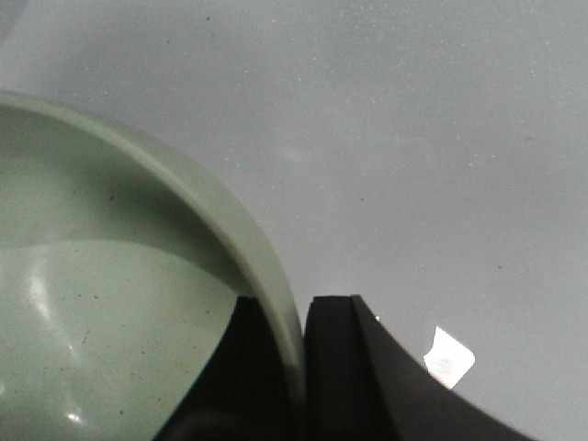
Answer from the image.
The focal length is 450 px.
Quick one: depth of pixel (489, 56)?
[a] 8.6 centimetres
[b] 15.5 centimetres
b
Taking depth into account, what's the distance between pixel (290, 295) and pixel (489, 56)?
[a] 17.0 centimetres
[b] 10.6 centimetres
b
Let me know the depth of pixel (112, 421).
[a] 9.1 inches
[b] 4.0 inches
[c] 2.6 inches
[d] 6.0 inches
d
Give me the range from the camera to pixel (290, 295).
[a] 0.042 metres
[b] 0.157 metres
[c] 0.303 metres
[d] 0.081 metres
b
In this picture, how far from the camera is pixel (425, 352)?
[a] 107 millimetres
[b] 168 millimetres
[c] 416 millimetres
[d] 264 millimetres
b
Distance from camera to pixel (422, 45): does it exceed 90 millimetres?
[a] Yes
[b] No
a
